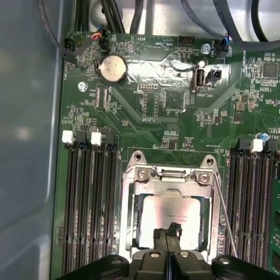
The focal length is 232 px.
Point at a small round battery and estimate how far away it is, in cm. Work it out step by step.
Location: (112, 69)
Edge pixels: (104, 57), (121, 82)
Apparent size = √((121 - 104)² + (82 - 57)²) = 30 px
True size ≈ 2.3 cm
Distance from the camera = focal length · true size / apparent size = 232 · 2.3 / 30 = 17.8 cm
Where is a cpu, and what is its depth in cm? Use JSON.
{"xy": [152, 213], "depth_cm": 17.3}
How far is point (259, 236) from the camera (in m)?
0.18
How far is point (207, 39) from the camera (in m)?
0.18
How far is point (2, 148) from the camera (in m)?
0.12
